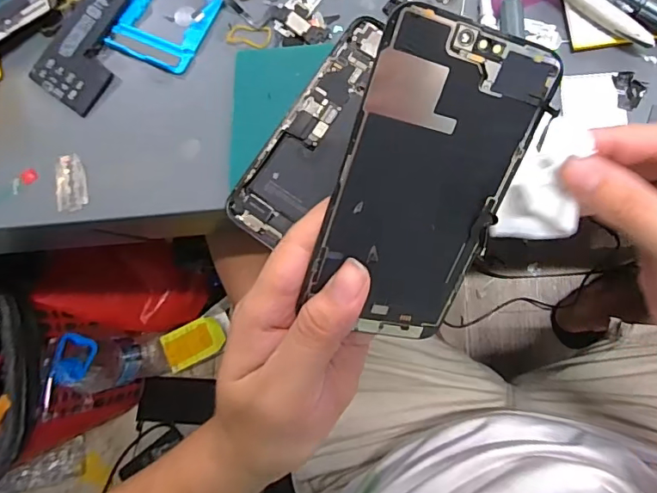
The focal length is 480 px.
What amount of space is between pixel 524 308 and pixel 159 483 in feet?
2.656

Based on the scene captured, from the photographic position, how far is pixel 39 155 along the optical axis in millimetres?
388

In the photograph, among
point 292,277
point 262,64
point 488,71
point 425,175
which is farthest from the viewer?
point 262,64

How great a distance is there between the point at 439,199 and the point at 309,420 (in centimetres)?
11.6

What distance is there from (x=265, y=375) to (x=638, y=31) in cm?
29.1

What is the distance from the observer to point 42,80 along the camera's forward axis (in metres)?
0.391

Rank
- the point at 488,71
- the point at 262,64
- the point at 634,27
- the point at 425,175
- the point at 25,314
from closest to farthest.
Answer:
1. the point at 488,71
2. the point at 425,175
3. the point at 634,27
4. the point at 262,64
5. the point at 25,314

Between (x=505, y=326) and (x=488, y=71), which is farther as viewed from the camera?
(x=505, y=326)

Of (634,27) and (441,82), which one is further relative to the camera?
(634,27)

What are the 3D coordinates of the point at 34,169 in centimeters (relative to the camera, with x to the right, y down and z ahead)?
(-20.3, -5.9, 38.8)

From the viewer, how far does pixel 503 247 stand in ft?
3.139

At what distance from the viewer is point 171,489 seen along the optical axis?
297mm

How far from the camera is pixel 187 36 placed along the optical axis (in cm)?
36.5

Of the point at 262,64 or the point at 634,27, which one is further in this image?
the point at 262,64

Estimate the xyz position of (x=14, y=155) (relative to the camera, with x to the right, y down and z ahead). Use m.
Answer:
(-0.220, -0.070, 0.394)

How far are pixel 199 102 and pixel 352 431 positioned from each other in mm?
345

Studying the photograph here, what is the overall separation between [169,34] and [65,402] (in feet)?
2.450

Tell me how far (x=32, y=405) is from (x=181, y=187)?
61.5cm

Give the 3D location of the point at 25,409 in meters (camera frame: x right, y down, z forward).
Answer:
(-0.410, 0.219, 0.817)

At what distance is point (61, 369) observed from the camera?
846mm

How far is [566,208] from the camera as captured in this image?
0.209 meters

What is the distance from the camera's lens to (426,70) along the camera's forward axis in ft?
0.571

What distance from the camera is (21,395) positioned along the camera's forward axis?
0.813 m
